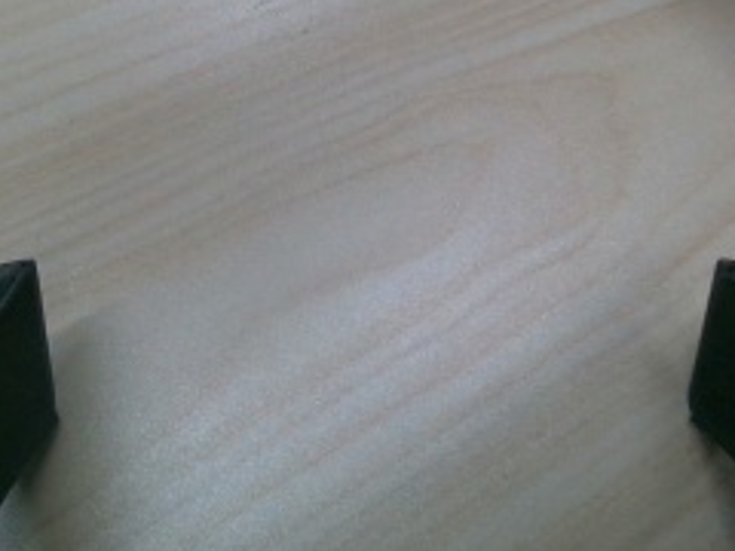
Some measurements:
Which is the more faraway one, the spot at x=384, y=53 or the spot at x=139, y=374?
the spot at x=384, y=53
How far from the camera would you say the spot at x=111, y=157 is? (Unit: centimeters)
approx. 11.4 centimeters
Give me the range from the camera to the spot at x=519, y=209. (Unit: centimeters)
approx. 11.6 centimeters
